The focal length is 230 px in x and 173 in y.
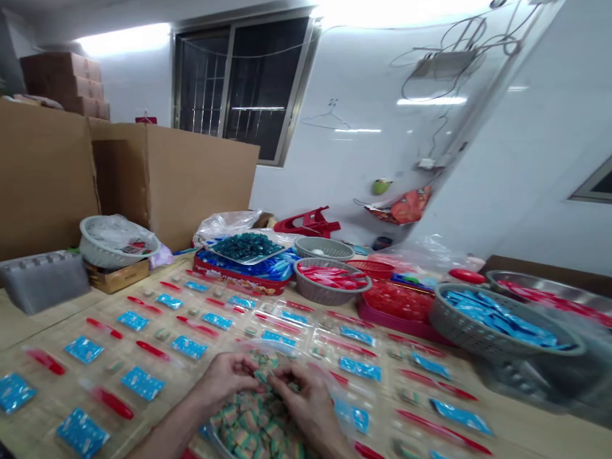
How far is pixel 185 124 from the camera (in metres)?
2.13

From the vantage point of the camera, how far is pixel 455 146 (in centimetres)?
191.7

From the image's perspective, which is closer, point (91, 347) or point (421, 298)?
point (91, 347)

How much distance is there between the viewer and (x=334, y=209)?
2340 millimetres

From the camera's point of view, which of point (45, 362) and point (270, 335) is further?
point (270, 335)

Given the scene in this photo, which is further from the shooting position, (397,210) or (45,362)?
(397,210)

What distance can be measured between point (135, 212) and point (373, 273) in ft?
3.10

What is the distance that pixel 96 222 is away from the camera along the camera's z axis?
1.488ft

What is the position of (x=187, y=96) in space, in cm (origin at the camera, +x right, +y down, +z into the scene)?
(-113.3, -175.4, 205.0)

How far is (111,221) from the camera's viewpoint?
469 mm

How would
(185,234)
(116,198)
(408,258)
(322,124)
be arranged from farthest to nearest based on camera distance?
(322,124), (408,258), (185,234), (116,198)

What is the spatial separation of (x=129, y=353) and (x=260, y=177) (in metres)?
2.10

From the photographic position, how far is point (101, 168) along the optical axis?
627mm

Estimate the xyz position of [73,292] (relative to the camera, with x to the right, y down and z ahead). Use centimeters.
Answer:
(-62.0, 23.2, 44.2)

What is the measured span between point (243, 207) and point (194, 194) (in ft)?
1.31

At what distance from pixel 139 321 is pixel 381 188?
2.11m

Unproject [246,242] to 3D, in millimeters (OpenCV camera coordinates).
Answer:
(-203, 58, 780)

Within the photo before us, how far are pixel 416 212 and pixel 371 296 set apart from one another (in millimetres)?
1420

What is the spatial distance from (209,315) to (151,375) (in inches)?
8.20

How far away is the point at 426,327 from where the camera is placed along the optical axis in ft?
2.42

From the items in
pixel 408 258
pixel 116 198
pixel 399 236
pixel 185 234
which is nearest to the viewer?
pixel 116 198

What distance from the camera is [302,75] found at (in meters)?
1.81

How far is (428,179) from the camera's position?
2.15m
